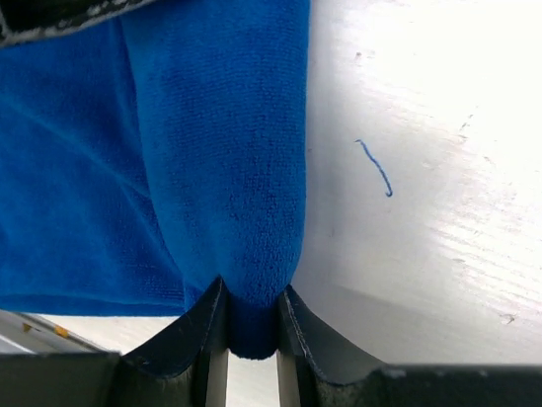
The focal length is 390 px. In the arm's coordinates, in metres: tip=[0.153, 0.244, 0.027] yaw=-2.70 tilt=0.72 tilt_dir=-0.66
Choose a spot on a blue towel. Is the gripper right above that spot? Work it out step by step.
Blue towel: at (117, 160)
Where the gripper would land: (253, 290)
Offset right in the image ~ -0.065 m
Offset up in the image ~ 0.047 m
Image right, in the arm's axes = (cos(yaw), sin(yaw)) = (cos(-2.70), sin(-2.70)) = (-0.904, -0.427)
Image up, in the arm's axes = (-sin(yaw), cos(yaw)) = (0.427, -0.904)
Move = offset right * image right + offset up * image up = -0.065 * (-0.904, -0.427) + 0.047 * (0.427, -0.904) = (0.079, -0.015) m
Goal = tip + move = (0.153, 0.244) + (0.079, -0.015) = (0.232, 0.229) m
Length of the move = sqrt(0.079**2 + (-0.015)**2) = 0.080 m
Lined up (within 0.02 m)? 0.080 >= 0.02, so no
